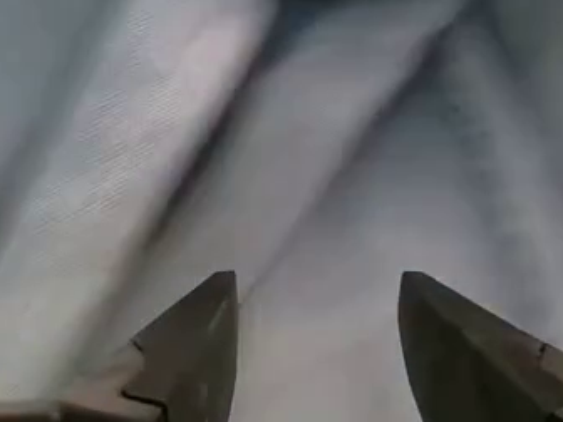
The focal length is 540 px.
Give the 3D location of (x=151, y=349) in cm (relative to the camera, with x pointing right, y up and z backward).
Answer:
(-1.7, -1.8, -7.1)

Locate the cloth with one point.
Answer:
(228, 102)

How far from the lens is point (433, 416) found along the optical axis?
0.296 ft

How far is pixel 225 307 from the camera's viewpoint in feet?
0.30

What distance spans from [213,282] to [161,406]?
4.0cm

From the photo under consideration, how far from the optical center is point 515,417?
0.07 metres

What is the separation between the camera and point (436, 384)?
8.8 centimetres

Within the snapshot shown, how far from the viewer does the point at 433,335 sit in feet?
0.29

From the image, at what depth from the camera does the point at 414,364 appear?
0.320ft

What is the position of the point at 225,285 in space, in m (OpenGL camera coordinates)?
(-0.010, -0.013, -0.097)

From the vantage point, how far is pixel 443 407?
0.284ft

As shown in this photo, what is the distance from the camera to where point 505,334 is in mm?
78
